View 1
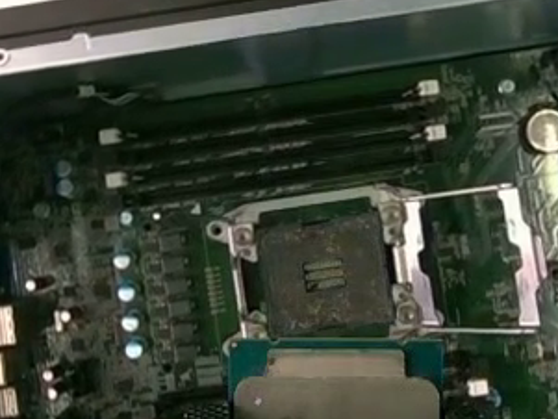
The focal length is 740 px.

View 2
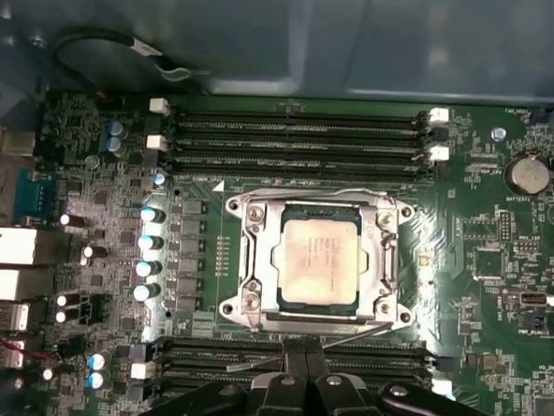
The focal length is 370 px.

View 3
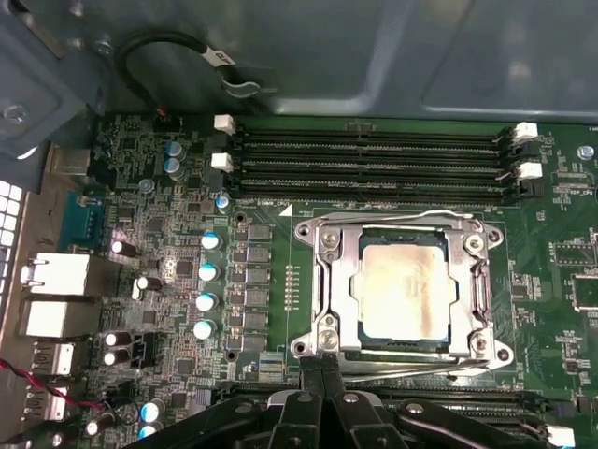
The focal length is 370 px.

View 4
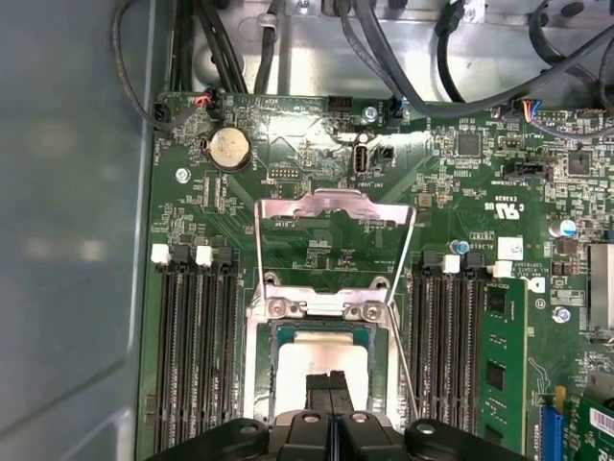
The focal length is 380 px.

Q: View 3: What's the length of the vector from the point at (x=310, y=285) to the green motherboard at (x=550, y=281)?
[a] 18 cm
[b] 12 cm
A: b
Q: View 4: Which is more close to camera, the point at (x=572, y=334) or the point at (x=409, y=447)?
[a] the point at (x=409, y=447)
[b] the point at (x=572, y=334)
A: a
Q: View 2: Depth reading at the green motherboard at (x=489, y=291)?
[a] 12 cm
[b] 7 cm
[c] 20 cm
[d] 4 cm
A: c
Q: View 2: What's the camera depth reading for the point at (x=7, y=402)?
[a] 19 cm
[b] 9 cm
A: a
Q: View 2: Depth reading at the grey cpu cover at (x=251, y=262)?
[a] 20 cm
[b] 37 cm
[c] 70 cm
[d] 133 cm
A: a
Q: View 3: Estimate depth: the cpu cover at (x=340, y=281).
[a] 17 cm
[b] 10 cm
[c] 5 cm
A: a
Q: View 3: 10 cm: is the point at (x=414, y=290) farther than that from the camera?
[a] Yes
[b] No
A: a
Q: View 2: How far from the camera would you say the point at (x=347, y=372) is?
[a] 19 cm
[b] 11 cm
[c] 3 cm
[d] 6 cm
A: a
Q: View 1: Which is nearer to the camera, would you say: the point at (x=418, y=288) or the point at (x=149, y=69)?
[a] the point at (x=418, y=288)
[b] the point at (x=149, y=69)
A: b
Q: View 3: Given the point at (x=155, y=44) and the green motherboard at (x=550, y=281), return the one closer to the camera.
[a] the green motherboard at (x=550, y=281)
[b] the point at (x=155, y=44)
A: b
